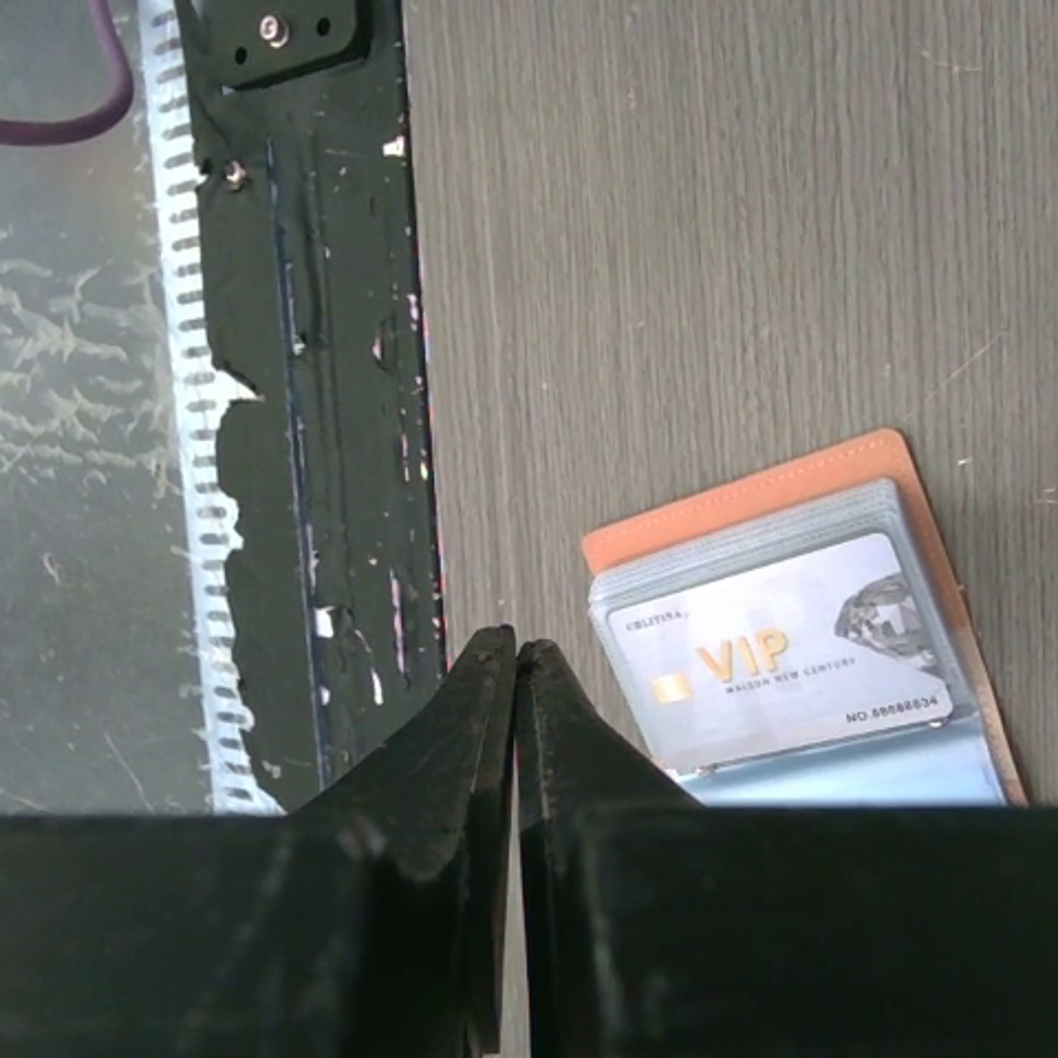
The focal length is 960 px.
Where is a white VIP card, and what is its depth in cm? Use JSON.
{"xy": [781, 660], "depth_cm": 26.9}
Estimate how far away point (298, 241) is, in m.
0.357
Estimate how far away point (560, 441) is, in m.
0.315
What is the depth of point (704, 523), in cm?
28.7
